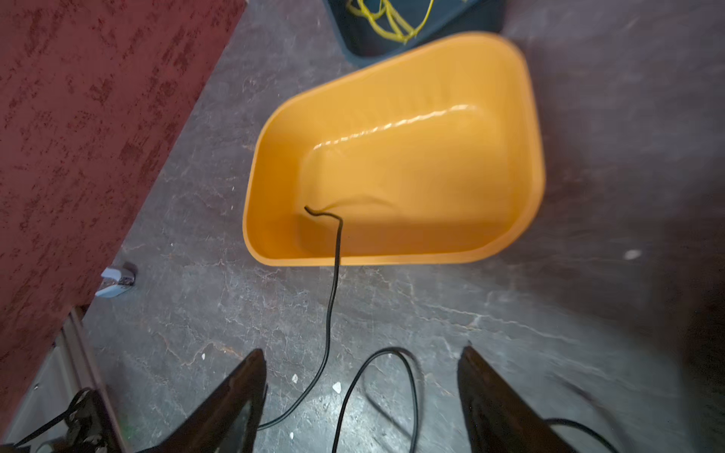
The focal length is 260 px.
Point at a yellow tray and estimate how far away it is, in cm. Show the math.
Location: (392, 88)
Edge pixels: (254, 154), (541, 145)
Size in the image = √((541 - 254)² + (154 - 145)²) = 287 px
Actual size ≈ 24.9 cm
Distance = focal length × actual size / size in the image = 260 × 24.9 / 287 = 22.6 cm
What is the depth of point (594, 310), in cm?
16.8
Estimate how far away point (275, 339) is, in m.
0.28
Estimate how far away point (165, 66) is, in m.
0.51
